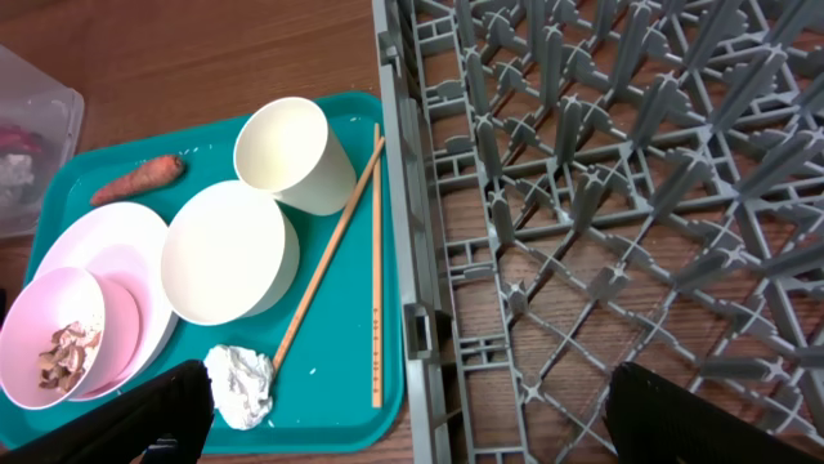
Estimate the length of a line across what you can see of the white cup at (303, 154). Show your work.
Actual size ≈ 9.3 cm
Endpoints: (245, 125), (354, 181)
Apparent size = √((354 − 245)² + (181 − 125)²) = 123 px
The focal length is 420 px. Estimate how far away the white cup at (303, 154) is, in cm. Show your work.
Distance = focal length × actual size / apparent size = 420 × 9.3 / 123 = 31.8 cm
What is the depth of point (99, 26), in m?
0.567
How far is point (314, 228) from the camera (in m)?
0.371
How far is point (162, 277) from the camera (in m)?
0.342
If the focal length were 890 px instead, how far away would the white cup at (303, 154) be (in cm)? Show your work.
Distance = focal length × actual size / apparent size = 890 × 9.3 / 123 = 67.3 cm
